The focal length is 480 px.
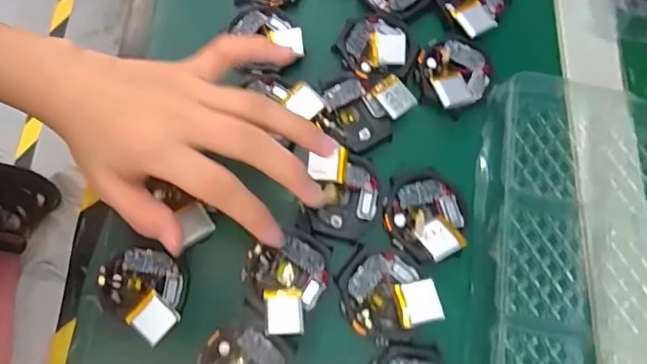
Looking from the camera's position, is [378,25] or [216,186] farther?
[378,25]

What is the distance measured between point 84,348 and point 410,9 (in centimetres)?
29.3

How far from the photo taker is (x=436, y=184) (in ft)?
0.985

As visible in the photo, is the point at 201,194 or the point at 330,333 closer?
the point at 201,194

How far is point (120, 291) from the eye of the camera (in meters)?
0.271

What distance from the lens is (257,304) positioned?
27.5 cm

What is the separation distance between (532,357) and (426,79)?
0.564 feet

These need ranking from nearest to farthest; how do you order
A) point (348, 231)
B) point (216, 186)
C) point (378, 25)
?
point (216, 186) → point (348, 231) → point (378, 25)

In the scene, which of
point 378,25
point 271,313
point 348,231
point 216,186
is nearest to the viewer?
point 216,186

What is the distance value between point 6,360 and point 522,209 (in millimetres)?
357

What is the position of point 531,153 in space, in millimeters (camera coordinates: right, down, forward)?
(126, -19, 310)

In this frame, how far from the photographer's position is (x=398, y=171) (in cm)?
30.9

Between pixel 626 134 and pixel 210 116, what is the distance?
259mm

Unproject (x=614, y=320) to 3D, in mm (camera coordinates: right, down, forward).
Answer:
(161, 76, 295)

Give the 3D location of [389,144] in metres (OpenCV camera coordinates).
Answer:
(0.041, -0.025, 0.313)

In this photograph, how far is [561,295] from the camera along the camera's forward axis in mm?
292

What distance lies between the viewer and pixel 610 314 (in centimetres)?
29.6

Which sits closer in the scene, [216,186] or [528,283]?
[216,186]

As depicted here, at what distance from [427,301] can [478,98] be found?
132mm

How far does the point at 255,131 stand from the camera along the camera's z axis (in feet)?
0.776

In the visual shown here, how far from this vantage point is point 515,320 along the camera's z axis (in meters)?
0.284

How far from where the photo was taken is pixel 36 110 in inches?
10.10

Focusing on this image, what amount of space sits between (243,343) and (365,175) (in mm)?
119
